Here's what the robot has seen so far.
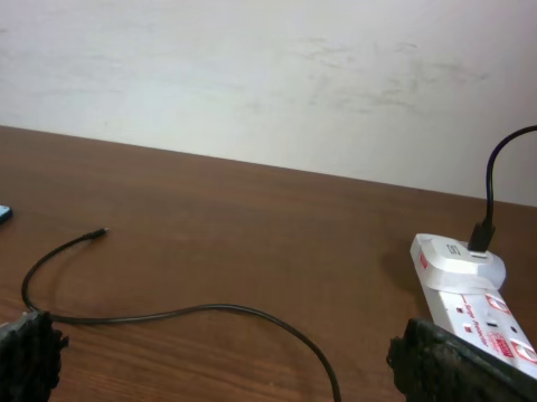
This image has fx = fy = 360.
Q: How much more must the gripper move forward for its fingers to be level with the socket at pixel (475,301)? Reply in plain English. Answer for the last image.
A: In the gripper's forward direction, the gap from the tips to the socket at pixel (475,301) measures 18.6 cm.
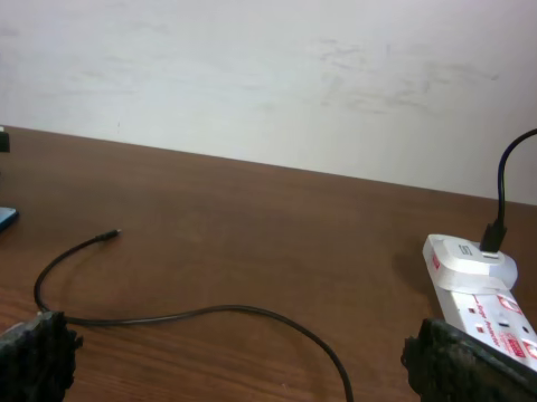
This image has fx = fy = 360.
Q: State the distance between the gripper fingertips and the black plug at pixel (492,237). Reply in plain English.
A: The black plug at pixel (492,237) is located 33.5 cm from the end effector's fingertips.
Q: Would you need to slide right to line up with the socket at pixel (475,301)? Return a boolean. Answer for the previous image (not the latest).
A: true
